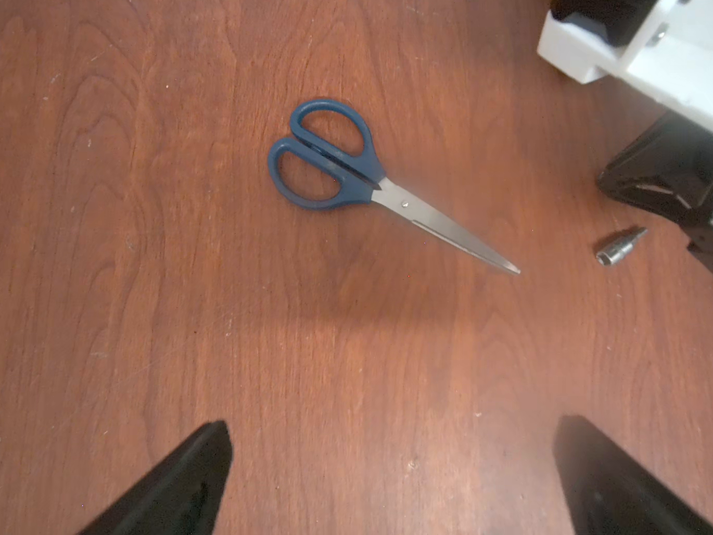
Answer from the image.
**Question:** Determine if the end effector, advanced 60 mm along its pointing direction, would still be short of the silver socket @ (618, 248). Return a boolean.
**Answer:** True

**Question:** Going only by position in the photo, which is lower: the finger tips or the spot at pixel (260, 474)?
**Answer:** The spot at pixel (260, 474)

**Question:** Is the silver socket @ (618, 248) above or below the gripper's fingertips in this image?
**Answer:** Above

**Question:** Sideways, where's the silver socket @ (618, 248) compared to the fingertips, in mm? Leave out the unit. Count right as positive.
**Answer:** 135

